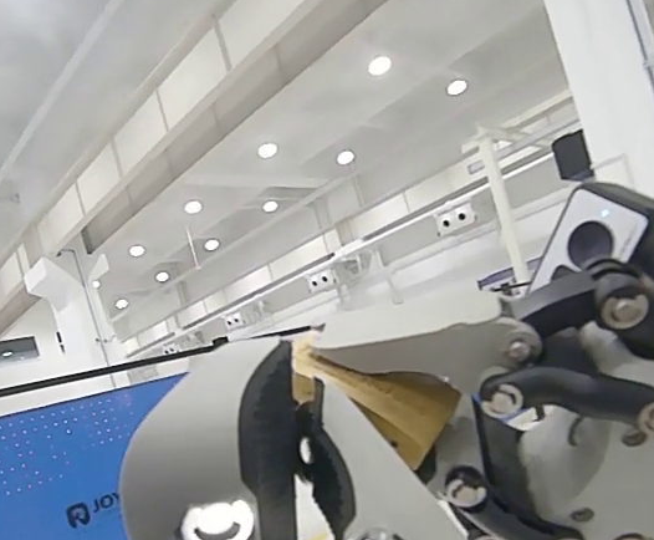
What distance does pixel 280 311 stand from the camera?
8312 mm

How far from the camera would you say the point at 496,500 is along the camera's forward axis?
0.145 meters

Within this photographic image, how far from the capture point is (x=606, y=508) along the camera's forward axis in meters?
0.137

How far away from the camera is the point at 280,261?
8.349 metres

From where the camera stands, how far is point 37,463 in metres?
2.039

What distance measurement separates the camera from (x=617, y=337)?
0.136 metres

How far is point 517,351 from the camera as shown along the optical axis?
5.40 inches

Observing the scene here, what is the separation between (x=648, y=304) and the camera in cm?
13.2
